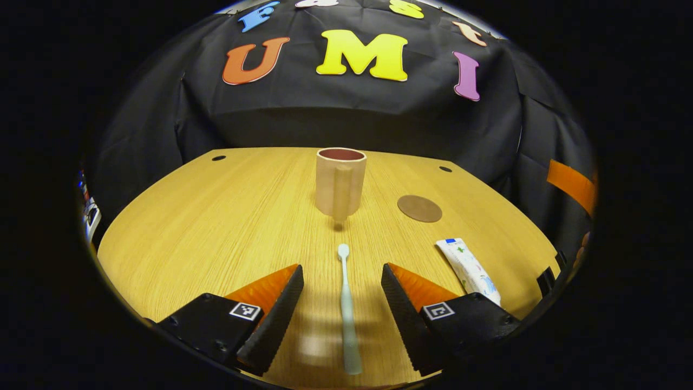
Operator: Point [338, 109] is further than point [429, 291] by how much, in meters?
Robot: 0.440m
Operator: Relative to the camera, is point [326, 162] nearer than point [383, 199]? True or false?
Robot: true
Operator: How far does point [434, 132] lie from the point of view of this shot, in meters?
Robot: 0.583m
